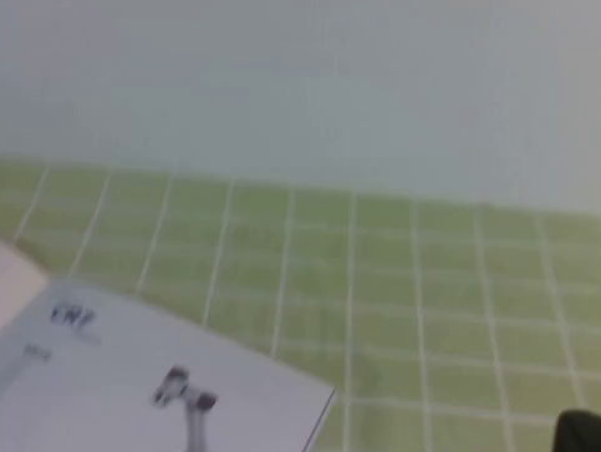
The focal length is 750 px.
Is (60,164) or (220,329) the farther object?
(60,164)

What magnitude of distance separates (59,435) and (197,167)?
249 mm

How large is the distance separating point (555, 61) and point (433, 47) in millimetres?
80

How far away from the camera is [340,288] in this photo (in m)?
0.519

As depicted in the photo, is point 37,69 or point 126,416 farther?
point 37,69

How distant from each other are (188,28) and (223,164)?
0.388 feet

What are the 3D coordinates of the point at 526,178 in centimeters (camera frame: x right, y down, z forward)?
(17.1, -3.6, 57.2)

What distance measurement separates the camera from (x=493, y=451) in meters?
0.429

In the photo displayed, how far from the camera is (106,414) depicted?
1.404ft

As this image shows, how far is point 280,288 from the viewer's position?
51.6 centimetres

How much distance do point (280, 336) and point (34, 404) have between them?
0.497ft

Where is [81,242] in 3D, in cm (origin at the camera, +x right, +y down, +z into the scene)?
(-15.5, 1.2, 53.7)

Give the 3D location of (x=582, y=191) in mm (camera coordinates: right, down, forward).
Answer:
(214, -26, 575)

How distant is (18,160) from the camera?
0.601 metres

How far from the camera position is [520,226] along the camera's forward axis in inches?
22.77

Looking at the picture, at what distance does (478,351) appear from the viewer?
0.484 m

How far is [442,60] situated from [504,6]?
2.03 inches

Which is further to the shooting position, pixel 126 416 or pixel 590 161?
pixel 590 161

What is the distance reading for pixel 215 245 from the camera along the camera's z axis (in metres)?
0.543

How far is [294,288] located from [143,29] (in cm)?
20.1

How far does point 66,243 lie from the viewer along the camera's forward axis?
21.06 inches
